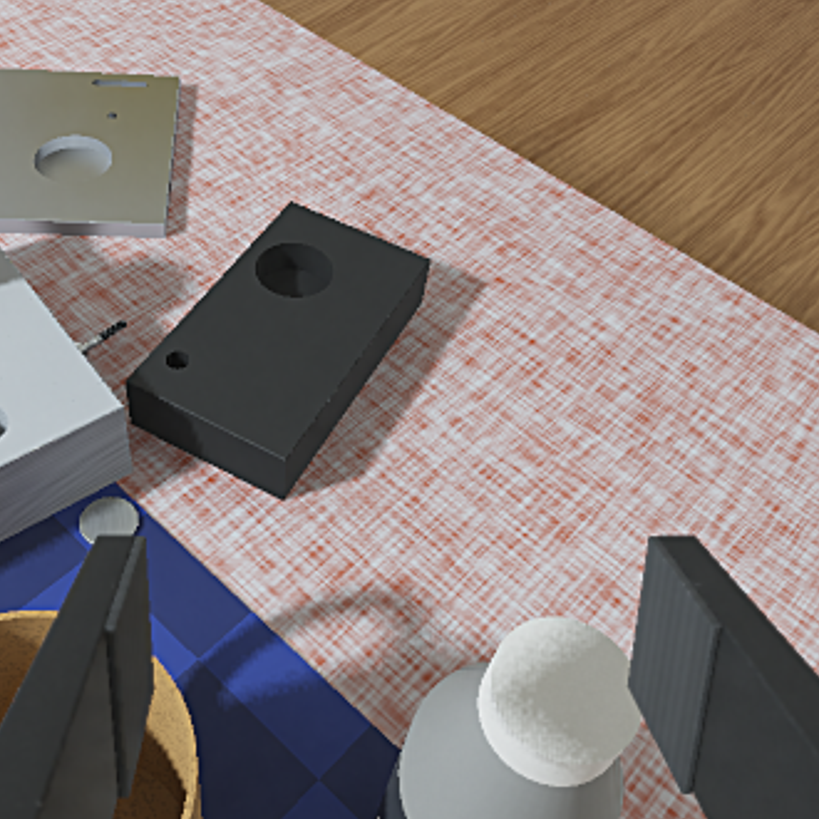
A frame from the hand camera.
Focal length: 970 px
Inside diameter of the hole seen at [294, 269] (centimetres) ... 3.5
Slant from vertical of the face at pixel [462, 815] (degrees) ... 23
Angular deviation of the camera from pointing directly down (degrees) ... 39
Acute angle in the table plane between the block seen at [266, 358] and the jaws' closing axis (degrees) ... 61
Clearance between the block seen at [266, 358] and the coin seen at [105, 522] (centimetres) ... 3.3
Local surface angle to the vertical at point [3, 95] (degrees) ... 90
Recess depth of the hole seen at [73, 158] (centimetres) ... 0.7
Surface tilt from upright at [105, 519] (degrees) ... 90
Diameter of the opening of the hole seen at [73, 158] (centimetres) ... 3.9
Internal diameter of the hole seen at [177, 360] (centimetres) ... 1.0
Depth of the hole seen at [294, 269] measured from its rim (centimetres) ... 1.6
